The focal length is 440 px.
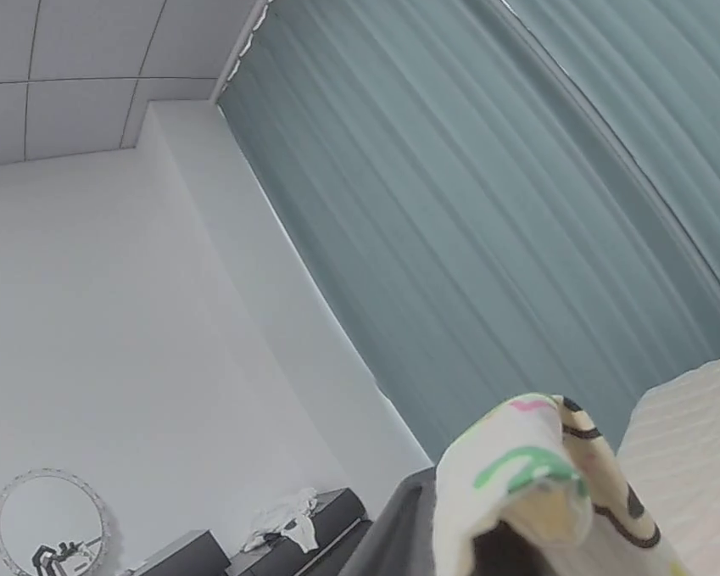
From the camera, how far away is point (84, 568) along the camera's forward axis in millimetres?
1566

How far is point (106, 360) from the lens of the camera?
6.733 feet

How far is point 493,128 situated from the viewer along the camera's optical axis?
1.54 meters

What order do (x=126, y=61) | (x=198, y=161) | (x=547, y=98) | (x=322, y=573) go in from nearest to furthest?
(x=547, y=98) < (x=322, y=573) < (x=126, y=61) < (x=198, y=161)

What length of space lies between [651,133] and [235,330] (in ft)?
6.78

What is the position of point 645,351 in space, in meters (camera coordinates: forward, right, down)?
(1.392, 1.030, 0.254)

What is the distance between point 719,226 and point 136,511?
2540 millimetres

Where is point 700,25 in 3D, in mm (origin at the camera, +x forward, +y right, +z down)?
(940, 1018, -796)

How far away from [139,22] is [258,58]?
0.70 meters

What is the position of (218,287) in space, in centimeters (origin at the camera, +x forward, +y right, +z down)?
(229.6, -74.3, 0.3)

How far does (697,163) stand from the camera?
1.08 meters

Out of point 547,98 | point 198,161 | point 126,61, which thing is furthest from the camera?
point 198,161

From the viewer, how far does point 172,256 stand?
8.221ft

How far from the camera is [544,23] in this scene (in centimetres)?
125.9

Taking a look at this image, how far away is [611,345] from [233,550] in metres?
1.90

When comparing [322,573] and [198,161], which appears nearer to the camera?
[322,573]

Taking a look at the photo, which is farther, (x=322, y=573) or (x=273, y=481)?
(x=273, y=481)

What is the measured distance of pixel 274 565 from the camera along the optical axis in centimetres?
167.1

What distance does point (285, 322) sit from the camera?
225.1cm

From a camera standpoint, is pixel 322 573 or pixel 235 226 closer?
pixel 322 573

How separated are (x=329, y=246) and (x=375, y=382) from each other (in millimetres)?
762

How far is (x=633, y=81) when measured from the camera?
3.733ft

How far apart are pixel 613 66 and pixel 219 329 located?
2.23 metres
